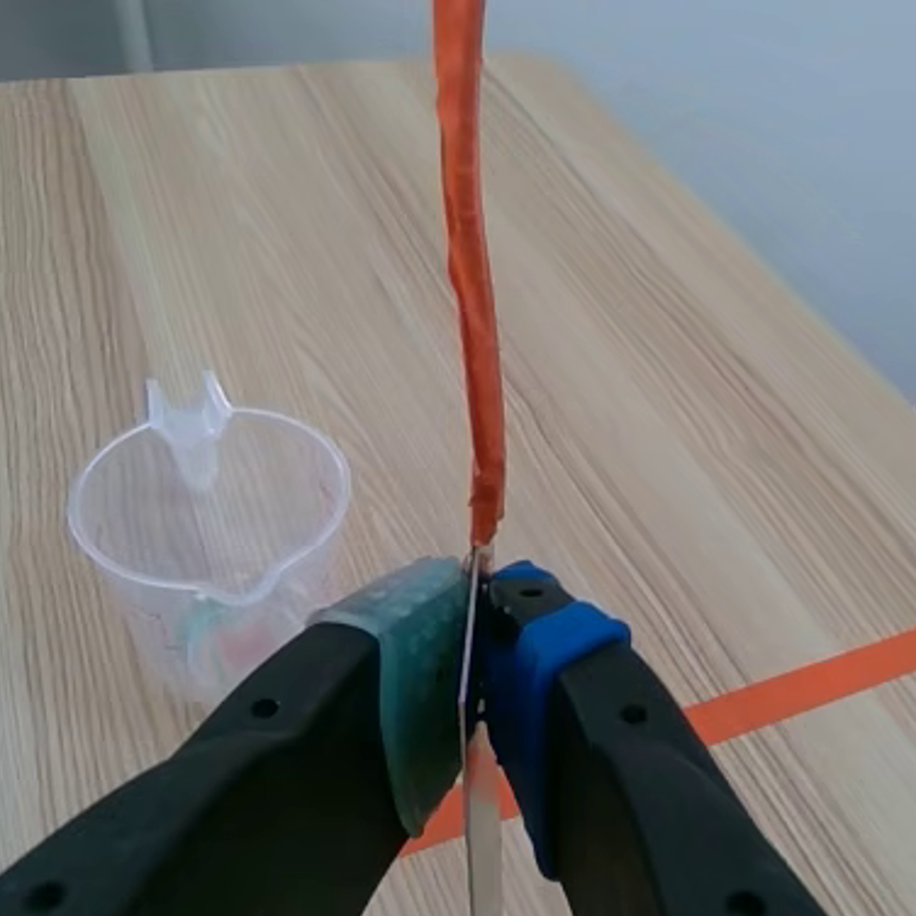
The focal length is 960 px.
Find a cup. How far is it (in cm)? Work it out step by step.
Pixel: (208, 512)
Edges: (120, 603), (309, 427)
Size in pixels = √((309 − 120)² + (603 − 427)²) = 258 px
True size ≈ 9.3 cm
Depth = focal length × true size / size in pixels = 960 × 9.3 / 258 = 34.6 cm
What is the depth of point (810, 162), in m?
0.95
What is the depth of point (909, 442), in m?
0.53
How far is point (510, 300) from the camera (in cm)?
57.7
